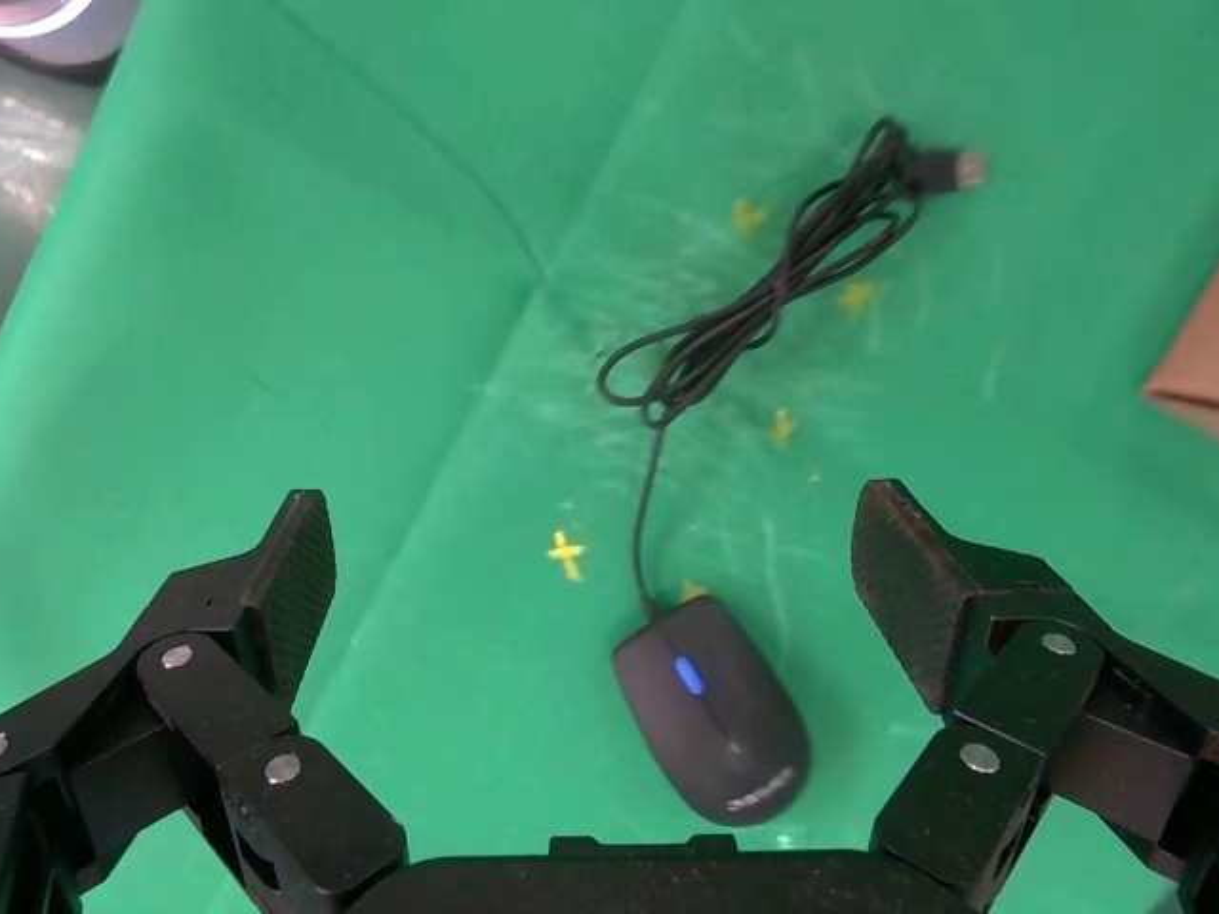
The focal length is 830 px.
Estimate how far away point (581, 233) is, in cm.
29.8
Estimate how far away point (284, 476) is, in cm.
30.5
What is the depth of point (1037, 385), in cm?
34.2
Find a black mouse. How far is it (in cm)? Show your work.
Pixel: (709, 703)
Opposite edges: (657, 619), (774, 814)
Size in pixels = sqrt((774 - 657)**2 + (814 - 619)**2) = 227 px
Actual size ~ 9.6 cm
Distance = focal length * actual size / size in pixels = 830 * 9.6 / 227 = 35.1 cm
